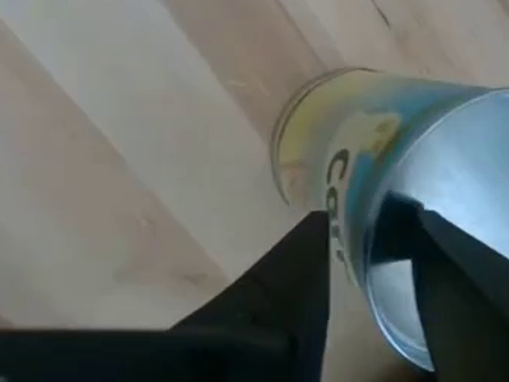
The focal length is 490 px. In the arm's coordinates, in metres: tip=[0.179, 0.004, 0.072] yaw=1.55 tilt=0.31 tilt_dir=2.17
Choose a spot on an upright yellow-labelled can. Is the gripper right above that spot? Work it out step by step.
Upright yellow-labelled can: pixel (335, 147)
Spot straight below the gripper: (376, 235)
Error right in the image ≈ -0.004 m
Error up in the image ≈ 0.016 m
Image right, in the arm's axes = (cos(yaw), sin(yaw)) = (cos(1.55), sin(1.55)) = (0.021, 1.000)
Image up, in the arm's axes = (-sin(yaw), cos(yaw)) = (-1.000, 0.021)
Move = error right × image right + error up × image up = -0.004 × (0.021, 1.000) + 0.016 × (-1.000, 0.021) = (-0.016, -0.004) m
Goal = tip + move = (0.179, 0.004) + (-0.016, -0.004) = (0.163, 0.000) m
Distance to move = √((-0.016)² + (-0.004)²) = 0.016 m
Lined up (within 0.02 m)? 0.016 < 0.02, so yes
